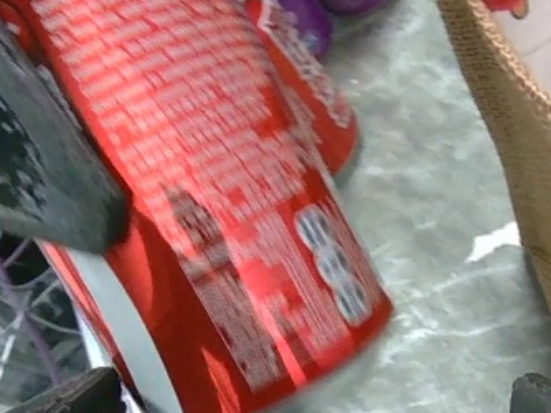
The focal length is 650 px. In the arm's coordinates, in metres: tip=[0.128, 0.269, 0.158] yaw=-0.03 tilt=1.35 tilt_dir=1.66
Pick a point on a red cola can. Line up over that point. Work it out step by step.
Red cola can: pixel (236, 308)
Where the gripper would land: (328, 377)
Error right in the picture: about -0.001 m
Error up in the picture: about 0.004 m
Picture right, in the arm's axes = (cos(yaw), sin(yaw)) = (cos(-0.03), sin(-0.03)) = (1.000, -0.030)
Picture up, in the arm's axes = (-sin(yaw), cos(yaw)) = (0.030, 1.000)
Move = error right * picture right + error up * picture up = -0.001 * (1.000, -0.030) + 0.004 * (0.030, 1.000) = (-0.001, 0.004) m
Target = tip + move = (0.128, 0.269) + (-0.001, 0.004) = (0.127, 0.273) m
Length of the move = sqrt((-0.001)^2 + 0.004^2) = 0.004 m
Lined up already (within 0.02 m)? 0.004 < 0.02, so yes
